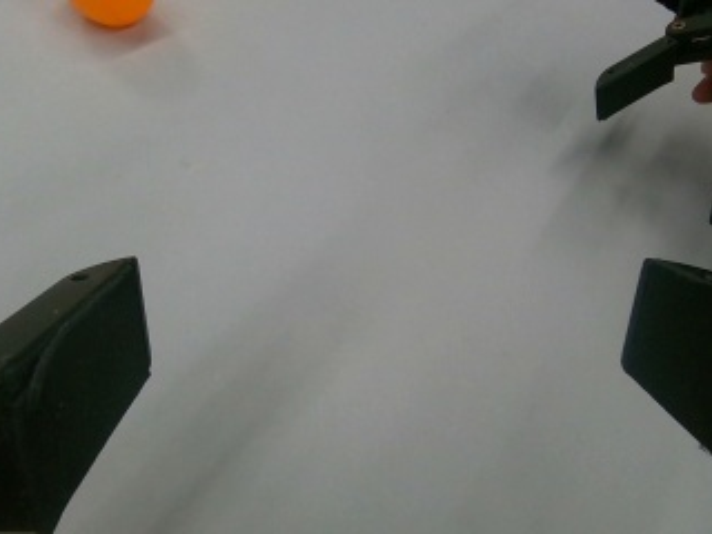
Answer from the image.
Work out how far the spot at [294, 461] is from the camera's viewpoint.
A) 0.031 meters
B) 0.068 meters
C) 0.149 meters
C)
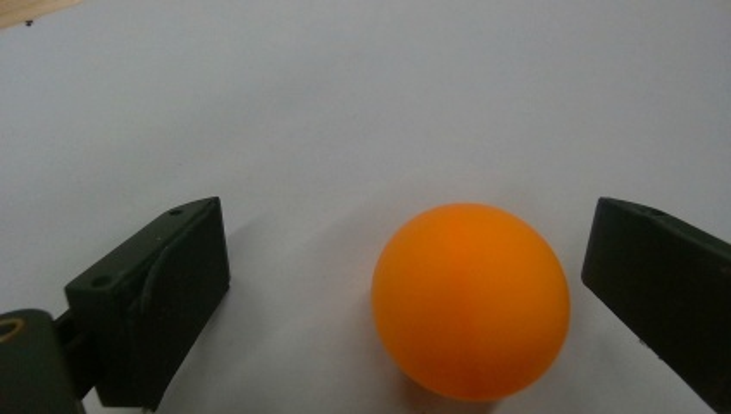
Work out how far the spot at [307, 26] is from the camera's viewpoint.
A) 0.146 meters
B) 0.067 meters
A)
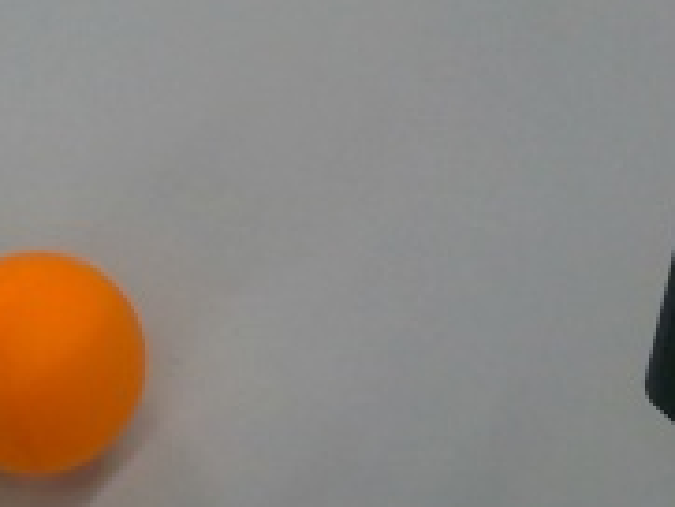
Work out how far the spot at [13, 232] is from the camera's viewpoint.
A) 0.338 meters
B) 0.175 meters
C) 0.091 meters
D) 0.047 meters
B)
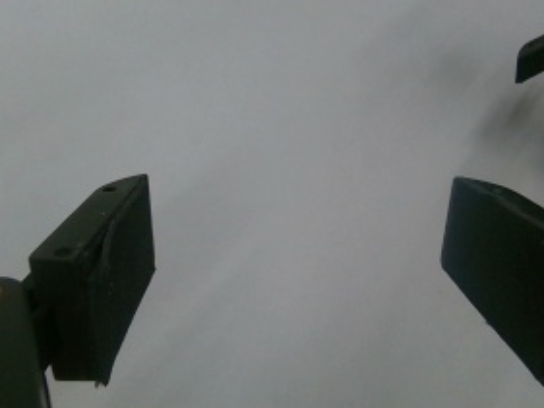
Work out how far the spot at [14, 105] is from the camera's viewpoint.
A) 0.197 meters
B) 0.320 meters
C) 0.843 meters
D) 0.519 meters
A)
